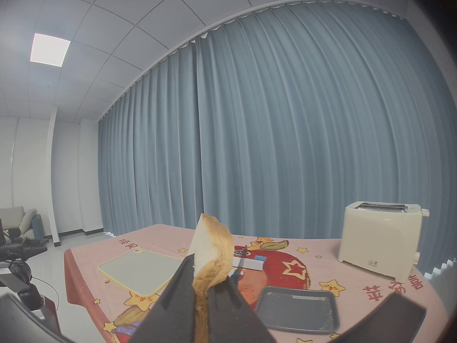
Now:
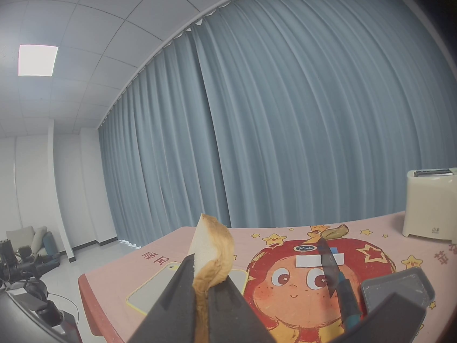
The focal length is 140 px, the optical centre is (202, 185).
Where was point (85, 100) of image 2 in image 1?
[90, 93]
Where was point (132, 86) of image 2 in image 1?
[135, 87]
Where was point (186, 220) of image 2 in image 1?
[167, 220]
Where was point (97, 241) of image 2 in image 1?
[83, 230]
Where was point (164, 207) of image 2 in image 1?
[149, 205]
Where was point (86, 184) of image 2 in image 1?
[80, 173]
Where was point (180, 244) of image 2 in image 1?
[150, 236]
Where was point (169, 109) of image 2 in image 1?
[164, 116]
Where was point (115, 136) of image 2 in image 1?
[114, 132]
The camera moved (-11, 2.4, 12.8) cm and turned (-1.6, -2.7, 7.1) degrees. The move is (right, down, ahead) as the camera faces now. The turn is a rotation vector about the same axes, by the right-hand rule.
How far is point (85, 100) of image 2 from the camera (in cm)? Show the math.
Same point in image 1: (90, 93)
Lens distortion: too large to triangulate
Estimated depth ≈ 187.6 cm
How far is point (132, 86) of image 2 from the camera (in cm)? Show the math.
Same point in image 1: (135, 87)
Lens distortion: too large to triangulate
Estimated depth ≈ 185.9 cm
